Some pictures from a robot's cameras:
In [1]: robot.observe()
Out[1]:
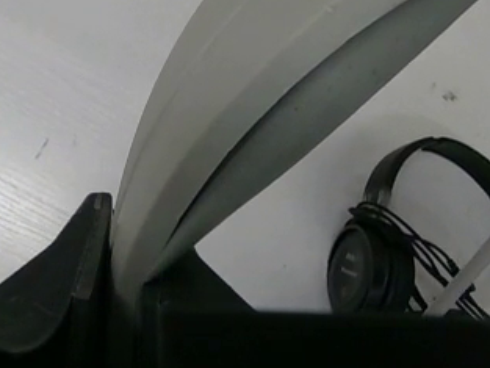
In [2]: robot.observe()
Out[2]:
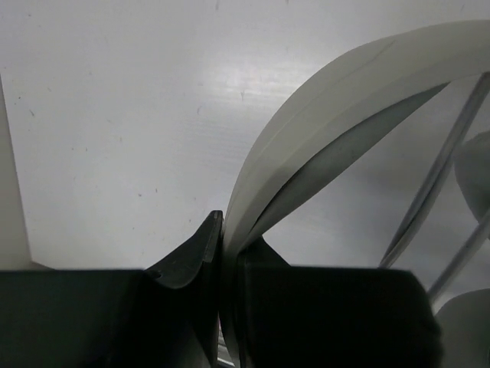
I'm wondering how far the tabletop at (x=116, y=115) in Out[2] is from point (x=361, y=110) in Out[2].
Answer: about 13.1 inches
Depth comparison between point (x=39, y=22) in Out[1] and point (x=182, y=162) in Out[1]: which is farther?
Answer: point (x=39, y=22) in Out[1]
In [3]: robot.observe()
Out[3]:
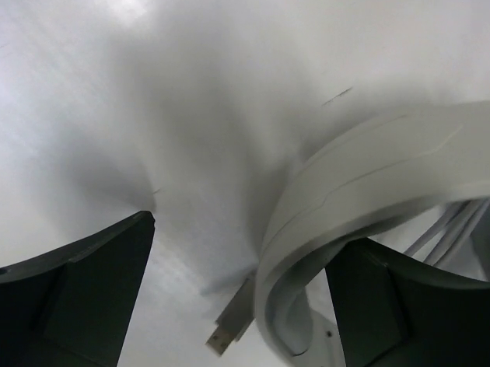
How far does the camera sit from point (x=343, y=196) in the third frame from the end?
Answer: about 19.0 inches
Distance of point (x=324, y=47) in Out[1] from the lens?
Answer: about 3.2 inches
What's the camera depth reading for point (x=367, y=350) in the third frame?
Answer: about 3.3 inches
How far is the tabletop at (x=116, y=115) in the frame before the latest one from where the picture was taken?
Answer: about 13.7 inches
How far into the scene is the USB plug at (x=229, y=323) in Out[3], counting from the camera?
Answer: about 7.2 inches
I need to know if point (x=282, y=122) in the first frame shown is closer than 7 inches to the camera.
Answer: yes
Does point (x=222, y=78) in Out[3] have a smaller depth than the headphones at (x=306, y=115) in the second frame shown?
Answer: no
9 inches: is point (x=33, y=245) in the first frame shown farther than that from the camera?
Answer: yes
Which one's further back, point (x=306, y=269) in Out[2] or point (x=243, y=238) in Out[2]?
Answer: point (x=243, y=238) in Out[2]
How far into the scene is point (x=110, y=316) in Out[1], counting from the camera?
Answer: about 4.0 inches
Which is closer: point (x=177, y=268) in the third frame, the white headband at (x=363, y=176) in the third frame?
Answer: the white headband at (x=363, y=176) in the third frame
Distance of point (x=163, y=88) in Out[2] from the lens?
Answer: about 12.6 inches
